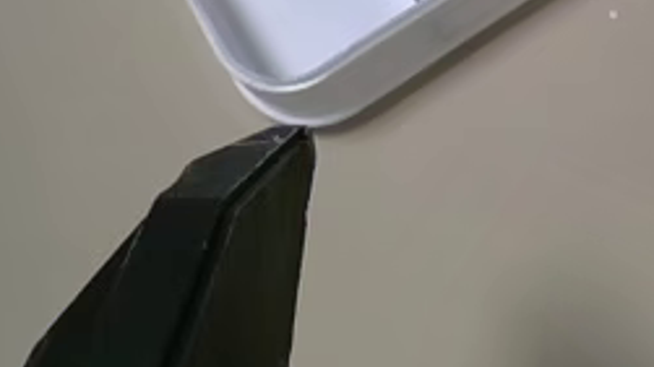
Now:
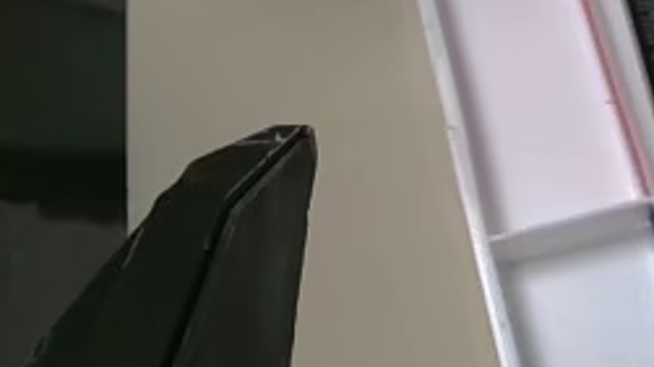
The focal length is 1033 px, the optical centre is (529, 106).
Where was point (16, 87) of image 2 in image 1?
out of view
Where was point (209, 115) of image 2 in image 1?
out of view
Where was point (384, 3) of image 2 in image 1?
out of view
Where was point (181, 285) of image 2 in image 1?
on the gripper
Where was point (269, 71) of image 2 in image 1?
out of view
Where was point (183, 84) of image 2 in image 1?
out of view
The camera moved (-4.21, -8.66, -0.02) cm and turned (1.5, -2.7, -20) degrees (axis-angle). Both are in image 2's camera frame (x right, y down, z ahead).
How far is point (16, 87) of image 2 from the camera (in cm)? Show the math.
Same point in image 1: out of view, so can't triangulate
Estimated depth ≈ 41.3 cm
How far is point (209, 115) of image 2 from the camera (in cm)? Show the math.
Same point in image 1: out of view, so can't triangulate
Estimated depth ≈ 24.4 cm
